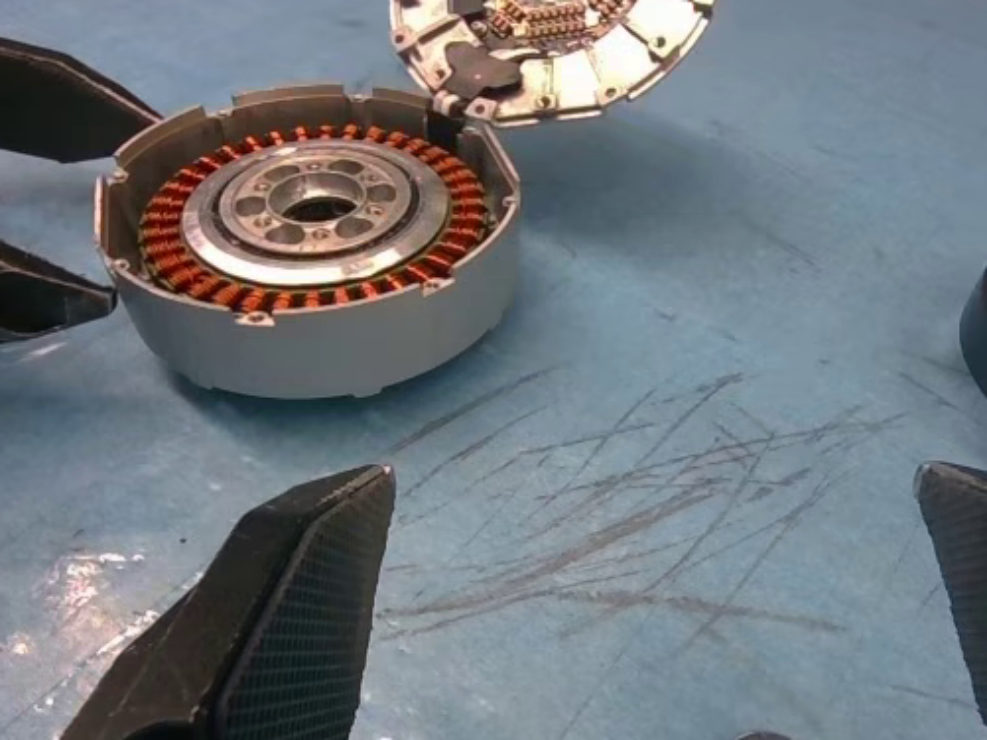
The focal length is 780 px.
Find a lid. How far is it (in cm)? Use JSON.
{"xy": [523, 26], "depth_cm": 22.0}
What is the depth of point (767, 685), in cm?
15.2
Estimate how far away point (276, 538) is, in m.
0.07
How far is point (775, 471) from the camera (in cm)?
18.5
